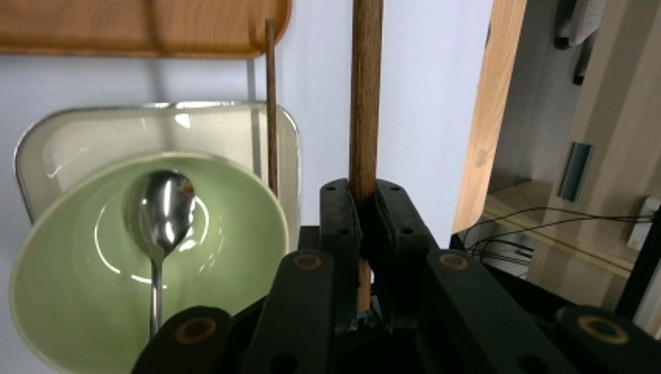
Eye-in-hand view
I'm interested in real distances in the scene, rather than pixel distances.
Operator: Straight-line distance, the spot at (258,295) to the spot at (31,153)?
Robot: Around 13.4 cm, point to point.
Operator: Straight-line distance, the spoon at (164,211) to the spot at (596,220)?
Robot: Around 139.7 cm, point to point.
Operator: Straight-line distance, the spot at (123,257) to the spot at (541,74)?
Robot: Around 182.8 cm, point to point.
